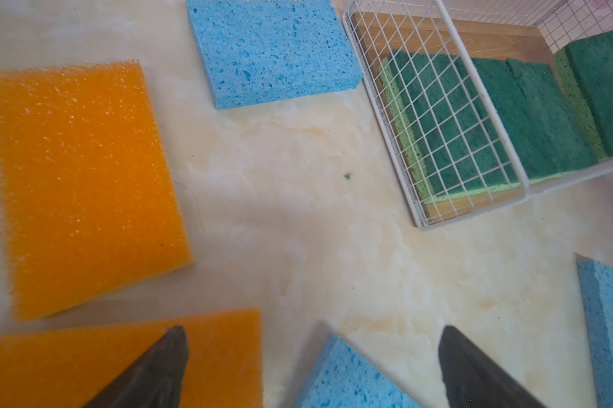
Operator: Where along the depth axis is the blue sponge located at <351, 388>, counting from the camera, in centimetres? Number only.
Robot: 14.5
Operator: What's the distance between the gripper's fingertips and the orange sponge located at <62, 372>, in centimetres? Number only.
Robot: 10.1
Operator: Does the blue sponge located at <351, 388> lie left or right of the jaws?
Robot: right
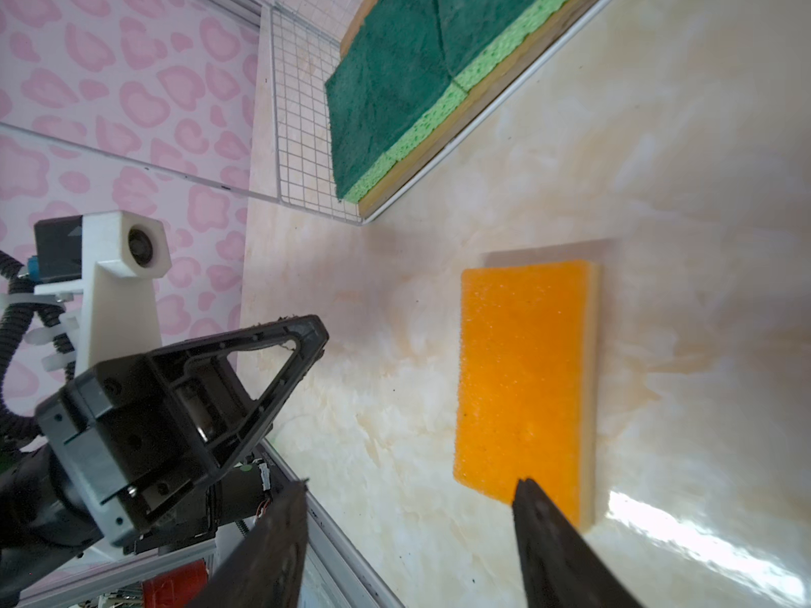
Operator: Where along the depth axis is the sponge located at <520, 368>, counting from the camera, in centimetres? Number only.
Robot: 17.4
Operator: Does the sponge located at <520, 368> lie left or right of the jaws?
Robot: right
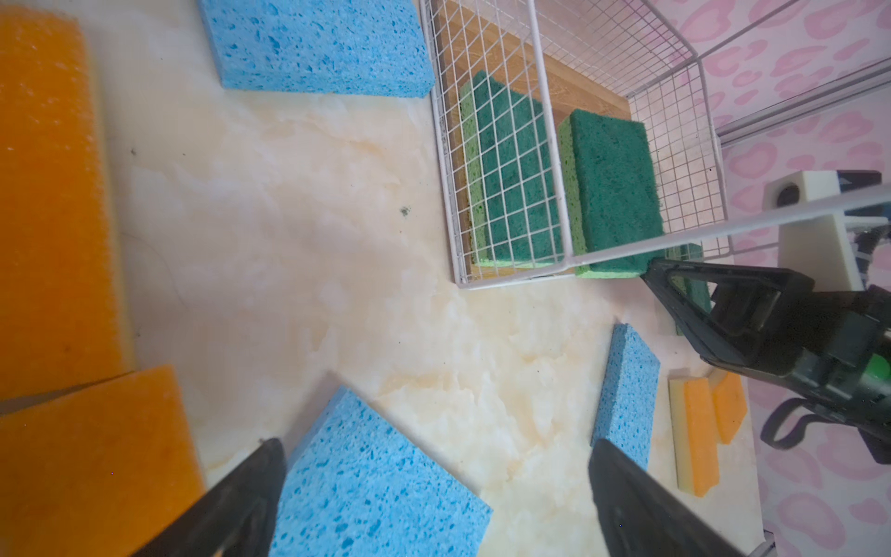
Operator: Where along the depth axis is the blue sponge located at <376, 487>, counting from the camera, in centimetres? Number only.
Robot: 15.0
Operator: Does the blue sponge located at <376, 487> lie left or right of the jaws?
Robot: left
